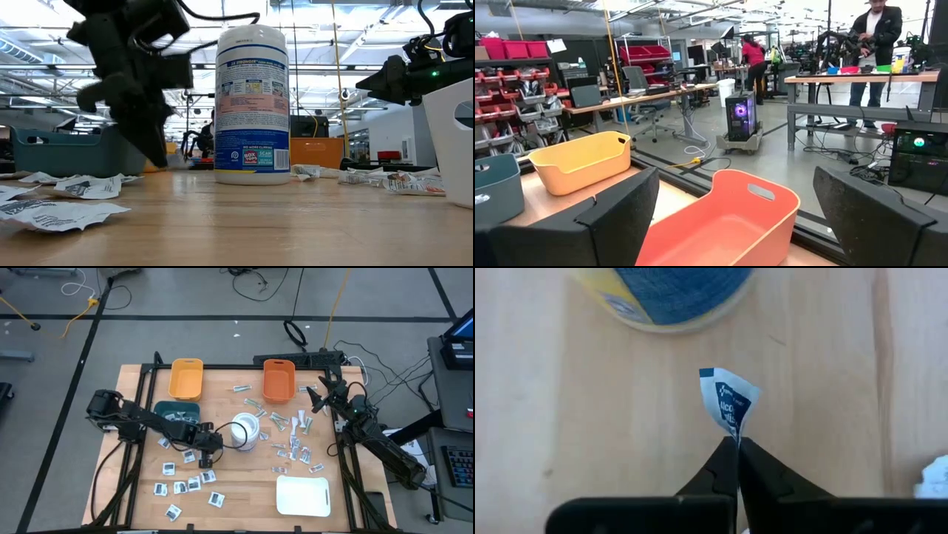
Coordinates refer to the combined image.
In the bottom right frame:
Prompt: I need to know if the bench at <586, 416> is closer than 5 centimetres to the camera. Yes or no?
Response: No

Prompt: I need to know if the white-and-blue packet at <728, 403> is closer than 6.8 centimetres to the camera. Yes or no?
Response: No

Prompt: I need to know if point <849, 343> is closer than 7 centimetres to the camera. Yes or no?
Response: No

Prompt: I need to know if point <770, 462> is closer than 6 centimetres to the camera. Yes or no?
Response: No

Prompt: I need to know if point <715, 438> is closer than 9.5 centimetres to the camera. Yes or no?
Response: No

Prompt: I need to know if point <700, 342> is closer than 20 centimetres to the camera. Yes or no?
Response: Yes

